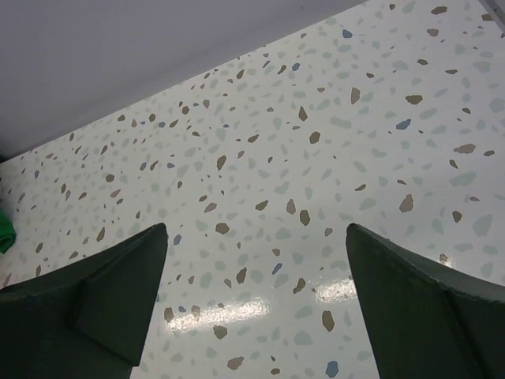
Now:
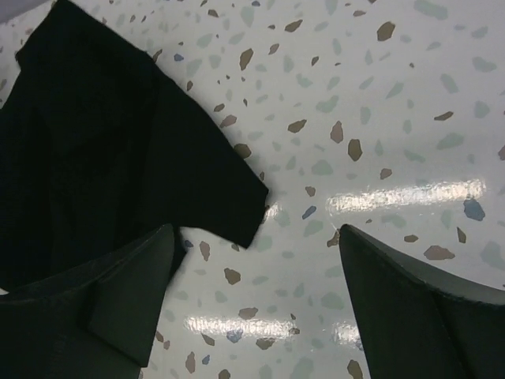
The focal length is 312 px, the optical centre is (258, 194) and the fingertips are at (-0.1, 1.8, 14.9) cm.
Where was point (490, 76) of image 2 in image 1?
[384, 160]
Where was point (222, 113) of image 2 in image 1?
[205, 202]
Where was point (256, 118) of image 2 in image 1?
[231, 202]
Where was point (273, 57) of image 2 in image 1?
[240, 159]
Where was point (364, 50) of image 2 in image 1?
[303, 150]
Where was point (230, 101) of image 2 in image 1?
[211, 193]
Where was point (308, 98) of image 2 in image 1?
[268, 185]
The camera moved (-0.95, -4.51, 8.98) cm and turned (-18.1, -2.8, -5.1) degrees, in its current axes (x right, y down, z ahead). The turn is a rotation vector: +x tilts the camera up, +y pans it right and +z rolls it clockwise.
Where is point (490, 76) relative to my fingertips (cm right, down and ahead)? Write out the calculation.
Match in image 1: (384, 160)
Lens distortion: small
With the camera's turn undone = (384, 160) rotated by (18.1, 2.8, 5.1) degrees = (421, 65)
Disparity in x = 421 − 490 = -69 px
Pixels from centre = 421 − 258 = 163 px
Depth = (focal length × move right − pixels from centre × move ahead) ÷ disparity = (312 × (-0.95) − 163 × 8.98) ÷ (-69) = (-296.4 − 1463.74) ÷ (-69) = -1760.14 ÷ (-69) = 25.5 cm
Right of the camera ≈ 19.3 cm
Down from the camera ≈ -9.8 cm
From the fingertips = (right, down, depth) − fingertips = (19.3, -9.8, 25.5) − (-0.1, 1.8, 14.9) = (19.4, -11.6, 10.6) cm
Between the fingers? no
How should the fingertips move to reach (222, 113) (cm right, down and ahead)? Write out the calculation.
Match in image 1: (205, 202)
Lens distortion: small
With the camera's turn undone = (205, 202) rotated by (18.1, 2.8, 5.1) degrees = (223, 97)
Disparity in y = 97 − 113 = -16 px
Pixels from centre = 97 − 194 = -97 px
Depth = (focal length × move down − pixels from centre × move ahead) ÷ disparity = (312 × (-4.51) − (-97) × 8.98) ÷ (-16) = (-1407.12 − (-871.06)) ÷ (-16) = -536.06 ÷ (-16) = 33.5 cm
Right of the camera = (x − centre x) × depth ÷ focal length = (222 − 258) × 33.5 ÷ 312 = -3.9 cm
Down from the camera = (y − centre y) × depth ÷ focal length = (113 − 194) × 33.5 ÷ 312 = -8.7 cm
From the fingertips = (right, down, depth) − fingertips = (-3.9, -8.7, 33.5) − (-0.1, 1.8, 14.9) = (-3.8, -10.5, 18.6) cm
Between the fingers? no
